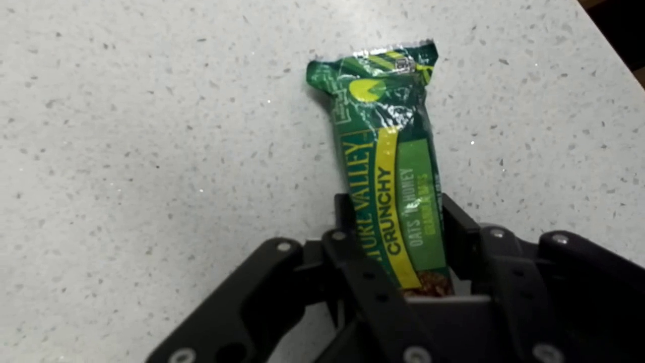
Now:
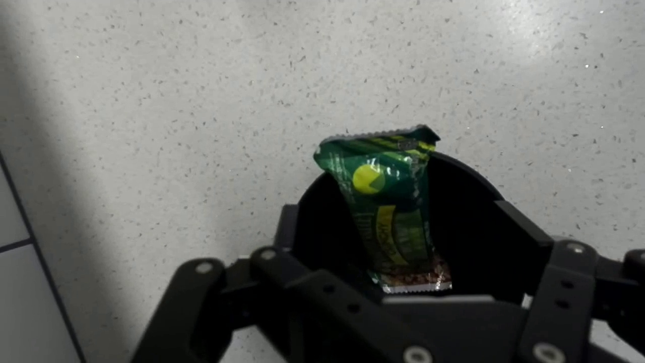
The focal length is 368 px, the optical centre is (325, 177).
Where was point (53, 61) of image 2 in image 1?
out of view
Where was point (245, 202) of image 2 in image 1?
out of view
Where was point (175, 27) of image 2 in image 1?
out of view
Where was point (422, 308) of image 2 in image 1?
on the gripper
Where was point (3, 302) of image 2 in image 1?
out of view
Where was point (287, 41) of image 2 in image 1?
out of view
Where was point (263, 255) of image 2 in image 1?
on the gripper
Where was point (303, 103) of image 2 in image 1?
out of view
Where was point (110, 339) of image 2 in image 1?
out of view
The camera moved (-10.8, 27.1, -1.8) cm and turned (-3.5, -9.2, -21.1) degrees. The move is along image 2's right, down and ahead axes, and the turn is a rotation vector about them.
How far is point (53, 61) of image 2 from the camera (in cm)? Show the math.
Same point in image 1: out of view, so can't triangulate
Depth by eye ≈ 28.8 cm
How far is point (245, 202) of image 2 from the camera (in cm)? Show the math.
Same point in image 1: out of view, so can't triangulate
Depth by eye ≈ 27.0 cm
